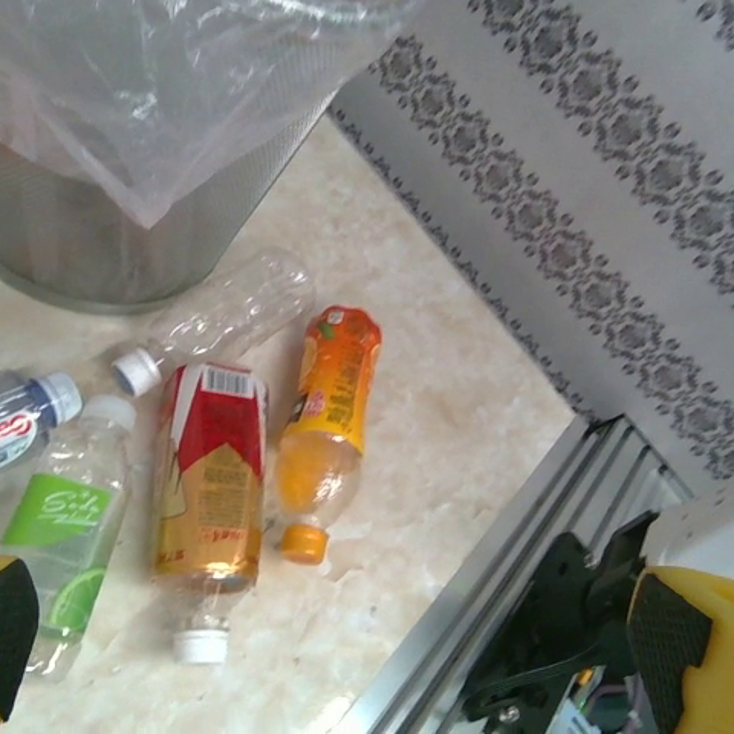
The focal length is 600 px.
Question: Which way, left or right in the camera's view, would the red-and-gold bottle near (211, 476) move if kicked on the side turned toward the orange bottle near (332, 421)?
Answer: left

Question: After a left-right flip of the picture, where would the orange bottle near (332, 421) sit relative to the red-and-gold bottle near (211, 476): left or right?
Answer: left

